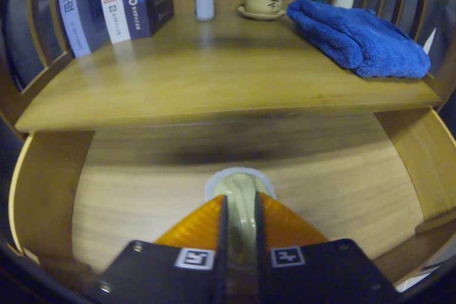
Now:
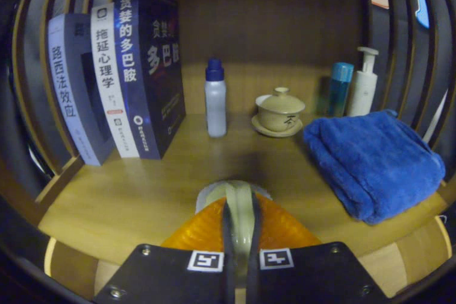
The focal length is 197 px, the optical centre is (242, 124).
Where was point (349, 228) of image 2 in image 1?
[339, 76]
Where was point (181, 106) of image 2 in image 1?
[171, 5]
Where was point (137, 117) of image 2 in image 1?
out of view
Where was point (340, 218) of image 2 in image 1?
[328, 68]
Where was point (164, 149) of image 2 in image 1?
[154, 30]
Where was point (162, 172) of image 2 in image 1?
[151, 46]
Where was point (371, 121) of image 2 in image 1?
[351, 11]
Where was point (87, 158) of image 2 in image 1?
[78, 49]
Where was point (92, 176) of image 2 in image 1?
[81, 62]
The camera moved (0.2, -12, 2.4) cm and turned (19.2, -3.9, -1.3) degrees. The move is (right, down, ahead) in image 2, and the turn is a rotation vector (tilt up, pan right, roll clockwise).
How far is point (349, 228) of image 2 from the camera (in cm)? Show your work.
Match in image 1: (339, 76)
Lens distortion: too large to triangulate
Estimated depth: about 16.0 cm
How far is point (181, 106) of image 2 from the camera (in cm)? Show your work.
Match in image 1: (171, 5)
Lens distortion: too large to triangulate
Estimated depth: about 39.3 cm
